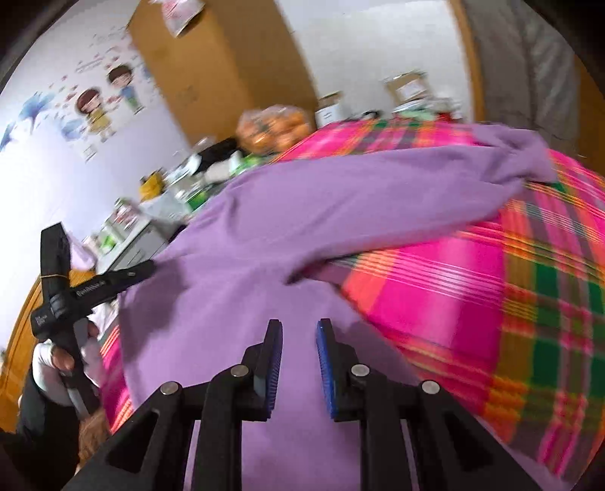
Please tell me the depth of the surface at column 304, row 328 as seen from the camera. 166 millimetres.
Is the surface at column 435, row 285 out past 71 millimetres from the camera? (Y/N) Y.
How far into the scene is the surface at column 481, row 384, counting from the camera? 100 millimetres.
distance camera the surface at column 253, row 108 936 millimetres.
Tell me: the surface at column 177, row 303 or the surface at column 424, row 227, which is nearer the camera? The surface at column 424, row 227.
